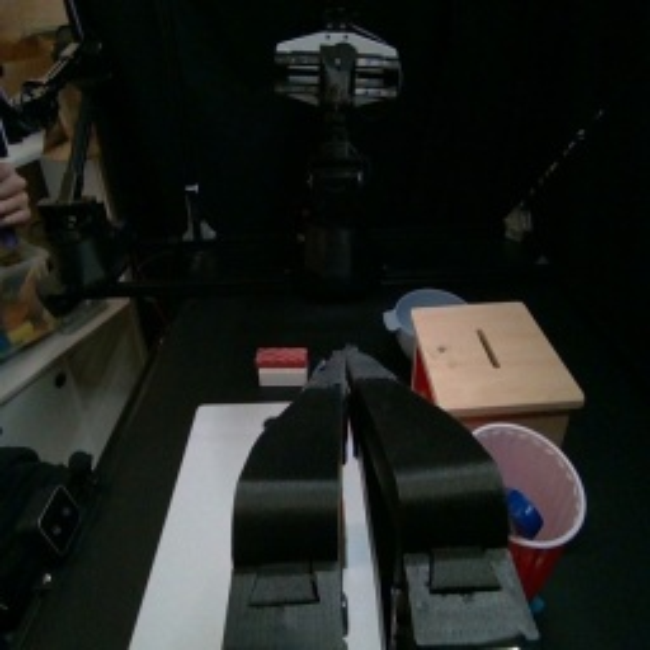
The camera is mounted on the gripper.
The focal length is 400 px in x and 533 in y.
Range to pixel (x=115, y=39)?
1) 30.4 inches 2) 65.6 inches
1) 30.4 inches
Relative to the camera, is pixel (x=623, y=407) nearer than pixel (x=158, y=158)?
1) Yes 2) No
1) Yes
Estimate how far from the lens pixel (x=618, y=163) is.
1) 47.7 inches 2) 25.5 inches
2) 25.5 inches
